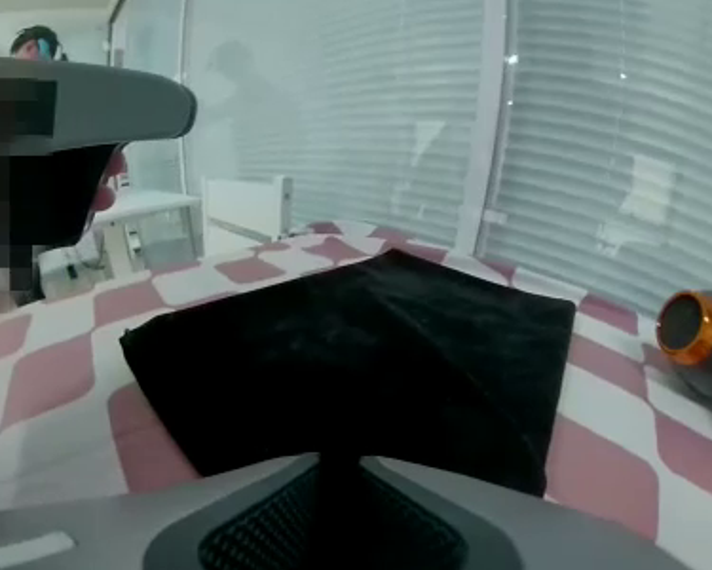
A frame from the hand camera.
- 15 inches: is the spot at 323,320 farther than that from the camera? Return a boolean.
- False
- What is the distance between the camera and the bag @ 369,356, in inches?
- Maybe 7.4 inches.
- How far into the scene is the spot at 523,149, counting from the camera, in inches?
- The spot at 523,149 sits about 14.4 inches away.
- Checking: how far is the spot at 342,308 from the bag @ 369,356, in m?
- Just about 0.066 metres.
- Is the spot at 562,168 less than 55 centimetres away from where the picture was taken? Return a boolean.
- True
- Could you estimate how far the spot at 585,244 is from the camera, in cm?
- It's roughly 34.2 centimetres from the lens.
